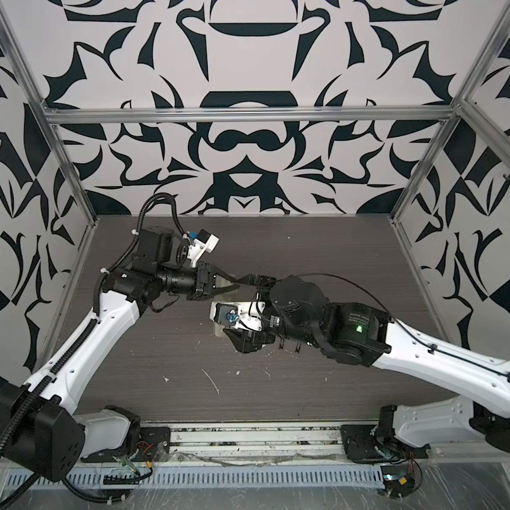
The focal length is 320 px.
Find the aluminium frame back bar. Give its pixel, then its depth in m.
(55, 116), 0.943 m
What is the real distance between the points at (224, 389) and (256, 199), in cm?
68.5
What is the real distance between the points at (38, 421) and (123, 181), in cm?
90.7
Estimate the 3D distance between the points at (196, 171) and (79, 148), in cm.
38.5
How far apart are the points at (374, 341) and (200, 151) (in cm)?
83.2
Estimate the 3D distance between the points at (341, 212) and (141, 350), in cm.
89.1
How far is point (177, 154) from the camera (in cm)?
108.1
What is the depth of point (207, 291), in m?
0.64
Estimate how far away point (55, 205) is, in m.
1.05
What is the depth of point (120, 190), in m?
1.18
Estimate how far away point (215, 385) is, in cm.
84.1
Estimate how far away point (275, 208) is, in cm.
125.8
